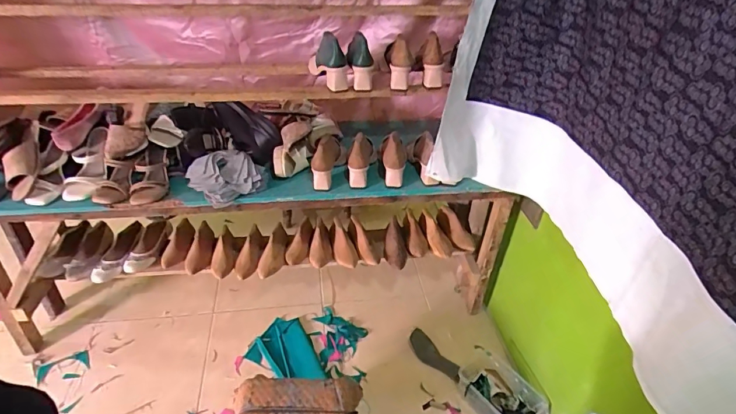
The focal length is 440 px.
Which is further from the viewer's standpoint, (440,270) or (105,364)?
(440,270)

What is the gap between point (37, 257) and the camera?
125.1cm

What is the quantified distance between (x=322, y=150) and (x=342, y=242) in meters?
0.466

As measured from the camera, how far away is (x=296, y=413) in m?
1.078

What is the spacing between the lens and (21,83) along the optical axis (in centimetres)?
125.8

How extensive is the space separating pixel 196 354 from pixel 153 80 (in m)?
0.904

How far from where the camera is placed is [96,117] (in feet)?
4.262

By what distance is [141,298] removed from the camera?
1.680m

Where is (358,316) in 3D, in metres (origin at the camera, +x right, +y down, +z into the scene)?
(-0.034, 0.419, 1.675)

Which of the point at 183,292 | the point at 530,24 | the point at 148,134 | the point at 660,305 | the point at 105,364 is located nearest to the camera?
the point at 660,305

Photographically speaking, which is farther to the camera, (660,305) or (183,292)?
(183,292)

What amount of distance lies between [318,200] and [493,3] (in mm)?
687

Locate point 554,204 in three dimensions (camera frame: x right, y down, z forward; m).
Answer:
(0.521, -0.007, 1.225)

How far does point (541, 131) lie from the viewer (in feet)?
4.067

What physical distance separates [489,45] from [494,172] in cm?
37.2

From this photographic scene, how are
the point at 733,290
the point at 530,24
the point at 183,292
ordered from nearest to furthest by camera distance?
the point at 733,290 < the point at 530,24 < the point at 183,292

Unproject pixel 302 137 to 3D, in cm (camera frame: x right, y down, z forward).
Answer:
(-17.9, -19.0, 120.8)

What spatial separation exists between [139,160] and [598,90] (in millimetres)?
1171

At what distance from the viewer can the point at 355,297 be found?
174.4 cm

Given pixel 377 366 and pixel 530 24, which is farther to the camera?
pixel 377 366

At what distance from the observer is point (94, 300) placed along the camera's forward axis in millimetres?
1669

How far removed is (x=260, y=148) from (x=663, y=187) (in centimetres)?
99.5

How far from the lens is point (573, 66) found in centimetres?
112.1
